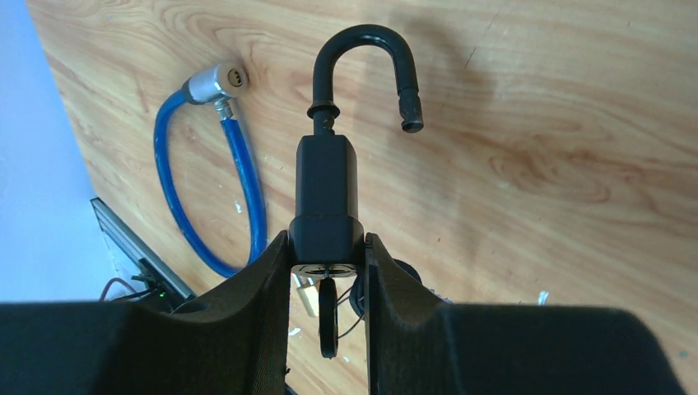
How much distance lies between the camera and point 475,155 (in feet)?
0.53

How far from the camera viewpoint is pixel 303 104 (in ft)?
0.72

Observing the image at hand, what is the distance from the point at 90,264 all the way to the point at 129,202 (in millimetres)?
359

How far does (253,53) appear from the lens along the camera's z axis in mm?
233

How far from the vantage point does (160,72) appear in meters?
0.32

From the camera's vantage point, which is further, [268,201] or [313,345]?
[268,201]

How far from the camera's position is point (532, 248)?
16.2 centimetres

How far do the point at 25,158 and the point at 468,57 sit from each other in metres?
0.76

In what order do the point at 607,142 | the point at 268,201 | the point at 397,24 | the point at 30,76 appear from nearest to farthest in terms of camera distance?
the point at 607,142
the point at 397,24
the point at 268,201
the point at 30,76

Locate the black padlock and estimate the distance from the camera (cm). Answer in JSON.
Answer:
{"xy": [327, 177], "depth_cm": 12.4}

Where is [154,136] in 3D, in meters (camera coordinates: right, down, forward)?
(-0.194, -0.060, 0.357)

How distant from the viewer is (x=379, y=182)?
0.21m

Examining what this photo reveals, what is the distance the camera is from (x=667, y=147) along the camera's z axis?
11.8cm

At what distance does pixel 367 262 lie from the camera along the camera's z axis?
11.2 centimetres

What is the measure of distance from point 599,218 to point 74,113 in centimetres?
70.4

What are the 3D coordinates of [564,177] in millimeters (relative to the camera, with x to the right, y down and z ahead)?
(88, -7, 142)

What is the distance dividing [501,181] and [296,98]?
0.13 meters

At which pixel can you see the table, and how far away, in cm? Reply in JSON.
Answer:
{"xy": [536, 165], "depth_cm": 14.7}
